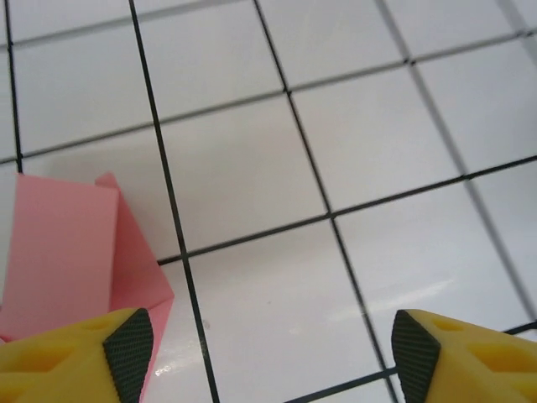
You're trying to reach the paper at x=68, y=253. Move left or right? Left for the paper at x=68, y=253.
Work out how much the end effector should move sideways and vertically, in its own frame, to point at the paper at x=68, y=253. Shift 0.123 meters to the left and 0.044 meters down.
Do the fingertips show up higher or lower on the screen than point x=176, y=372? In the image, the fingertips appear higher than point x=176, y=372.
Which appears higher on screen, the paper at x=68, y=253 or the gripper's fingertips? In the picture, the paper at x=68, y=253 appears higher than the gripper's fingertips.
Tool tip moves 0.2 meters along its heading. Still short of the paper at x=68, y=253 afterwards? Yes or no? no
